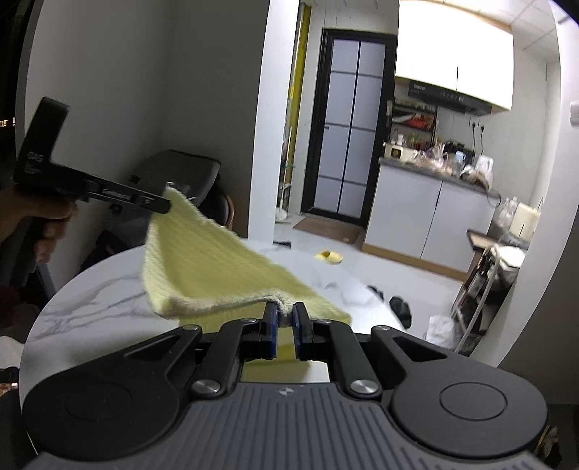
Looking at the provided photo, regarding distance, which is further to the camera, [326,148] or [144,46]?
[326,148]

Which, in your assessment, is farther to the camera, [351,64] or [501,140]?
[351,64]

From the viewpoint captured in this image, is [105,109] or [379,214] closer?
[105,109]

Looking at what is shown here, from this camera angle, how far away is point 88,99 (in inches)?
24.97

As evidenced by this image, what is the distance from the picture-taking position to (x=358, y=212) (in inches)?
102.35

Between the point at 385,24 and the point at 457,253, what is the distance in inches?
83.93

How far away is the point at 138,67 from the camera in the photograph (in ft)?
2.477

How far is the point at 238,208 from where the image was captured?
3.222ft

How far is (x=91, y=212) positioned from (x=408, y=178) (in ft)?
6.295

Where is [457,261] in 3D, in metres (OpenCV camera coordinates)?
(1.359, 0.135, 1.833)

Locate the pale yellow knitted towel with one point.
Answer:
(217,267)

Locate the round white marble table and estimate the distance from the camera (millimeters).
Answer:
[90,300], 337 millimeters

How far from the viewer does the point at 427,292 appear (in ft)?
5.631

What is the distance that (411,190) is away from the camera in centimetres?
180.2

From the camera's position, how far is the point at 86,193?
0.180 metres

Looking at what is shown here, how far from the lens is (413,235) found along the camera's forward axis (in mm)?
1927

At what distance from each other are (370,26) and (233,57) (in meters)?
1.941

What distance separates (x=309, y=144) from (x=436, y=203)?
1316 millimetres

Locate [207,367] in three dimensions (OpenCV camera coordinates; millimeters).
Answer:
(-21, 32, 63)
